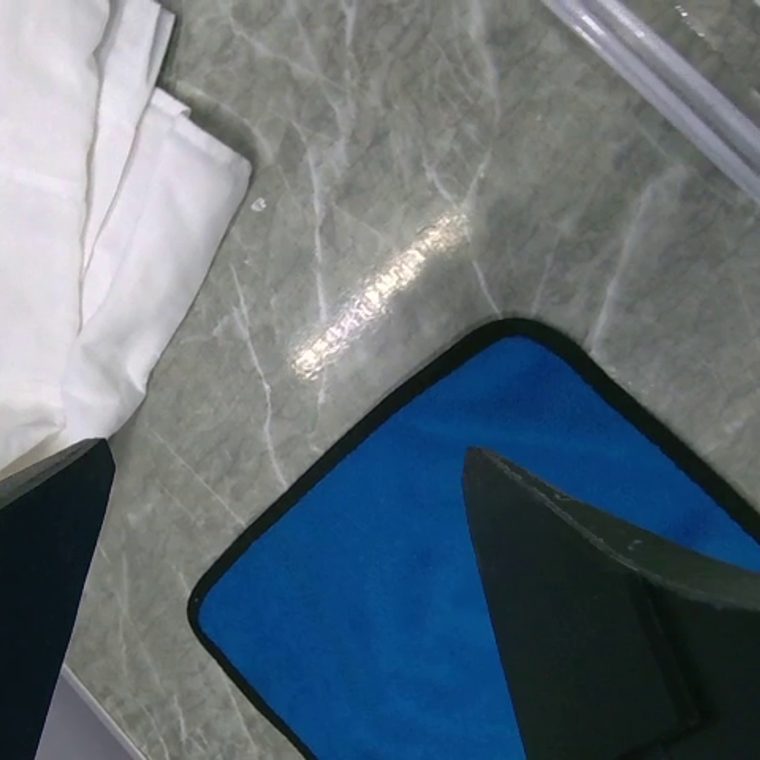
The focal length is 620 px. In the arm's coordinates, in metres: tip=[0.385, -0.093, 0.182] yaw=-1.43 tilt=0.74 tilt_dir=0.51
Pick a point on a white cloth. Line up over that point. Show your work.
White cloth: pixel (21, 209)
Going straight down, the gripper lands at: (409, 355)
Error right in the image ≈ -0.208 m
Error up in the image ≈ 0.071 m
Image right, in the arm's axes = (cos(yaw), sin(yaw)) = (cos(-1.43), sin(-1.43)) = (0.140, -0.990)
Image up, in the arm's axes = (-sin(yaw), cos(yaw)) = (0.990, 0.140)
Move = error right × image right + error up × image up = -0.208 × (0.140, -0.990) + 0.071 × (0.990, 0.140) = (0.041, 0.216) m
New position = tip + move = (0.385, -0.093) + (0.041, 0.216) = (0.426, 0.123) m
Length of the move = √(0.041² + 0.216²) = 0.220 m
Lined up to begin with (within 0.02 m)? 0.220 ≥ 0.02, so no
